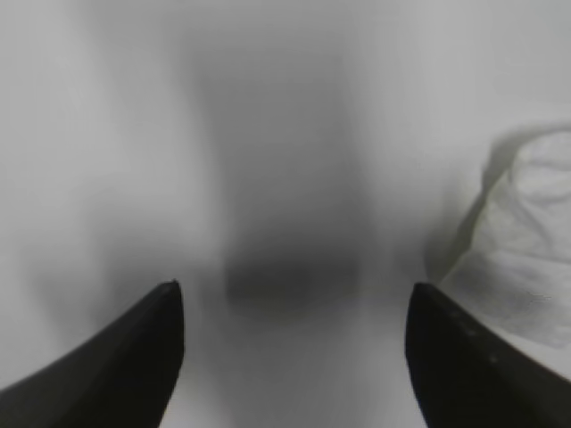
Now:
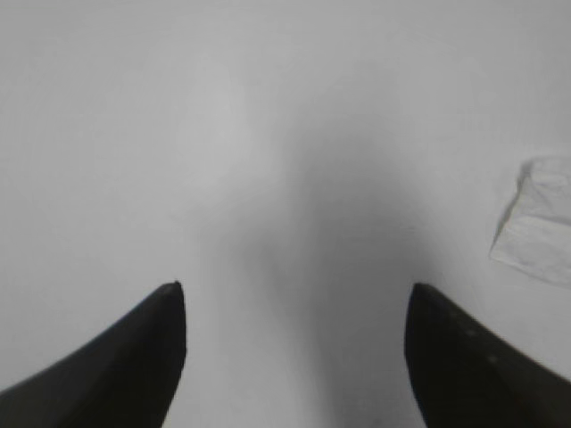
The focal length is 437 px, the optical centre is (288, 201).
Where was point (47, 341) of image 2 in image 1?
out of view
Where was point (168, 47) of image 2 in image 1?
out of view
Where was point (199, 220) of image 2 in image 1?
out of view
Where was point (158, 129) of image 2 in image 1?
out of view
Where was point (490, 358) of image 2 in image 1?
on the gripper
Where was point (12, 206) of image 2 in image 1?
out of view
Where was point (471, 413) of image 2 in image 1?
on the gripper
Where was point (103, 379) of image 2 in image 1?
on the gripper
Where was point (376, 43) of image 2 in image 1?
out of view
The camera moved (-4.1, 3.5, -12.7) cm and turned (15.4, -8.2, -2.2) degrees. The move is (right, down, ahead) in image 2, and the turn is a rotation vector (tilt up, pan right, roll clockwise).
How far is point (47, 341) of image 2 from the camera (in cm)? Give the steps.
Match in image 1: out of view, so can't triangulate
Depth: about 26.2 cm
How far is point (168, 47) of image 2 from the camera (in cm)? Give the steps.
Match in image 1: out of view, so can't triangulate
Depth: about 23.5 cm
